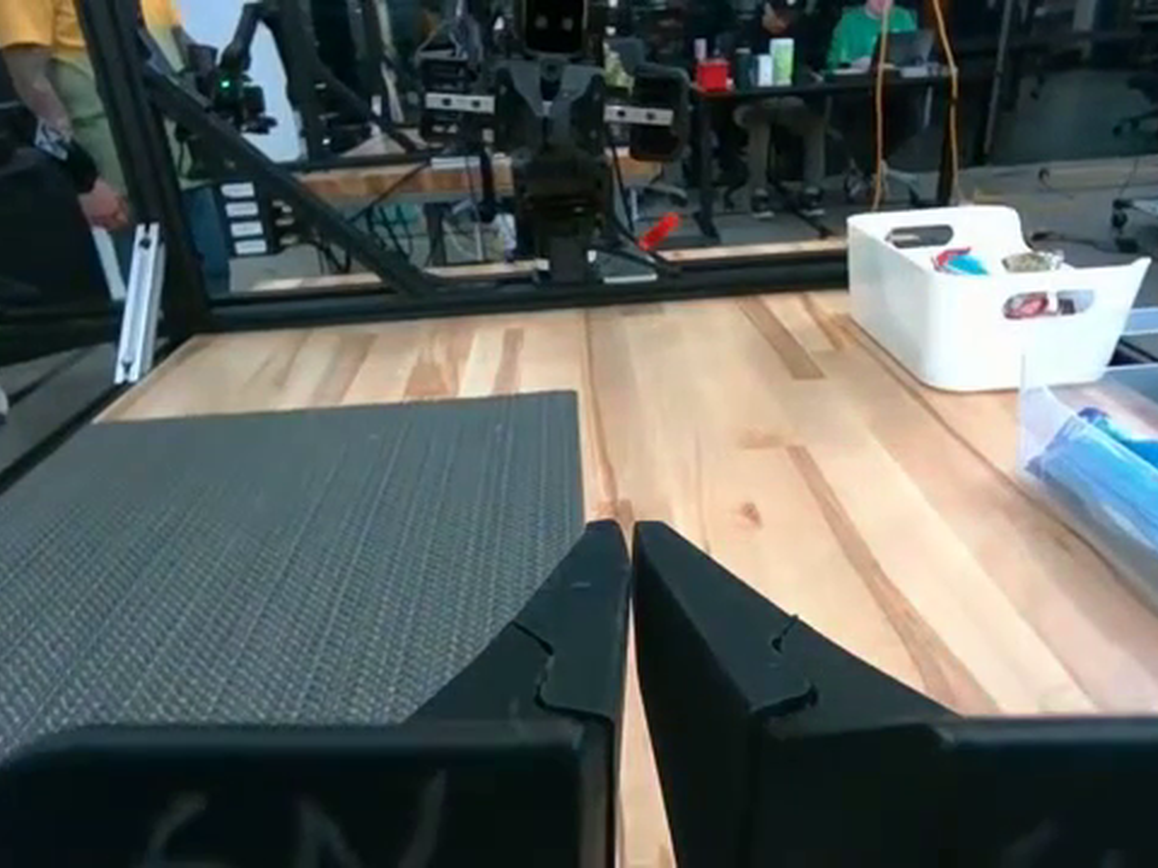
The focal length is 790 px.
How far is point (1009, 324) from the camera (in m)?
0.49
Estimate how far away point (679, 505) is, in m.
0.42
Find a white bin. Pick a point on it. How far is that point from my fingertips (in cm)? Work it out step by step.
Where the fingertips would meet: pixel (642, 561), depth ≈ 10.9 cm
White bin: pixel (934, 314), depth ≈ 50.4 cm
Ahead = object depth - fingertip depth = 50.4 - 10.9 = 39.5 cm
Right of the fingertips ≈ 22.7 cm
Down from the fingertips ≈ -9.1 cm
Total distance = sqrt(ahead^2 + right^2 + down^2) = sqrt(39.5^2 + 22.7^2 + (-9.1)^2) = 46.5 cm
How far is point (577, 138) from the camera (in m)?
0.53
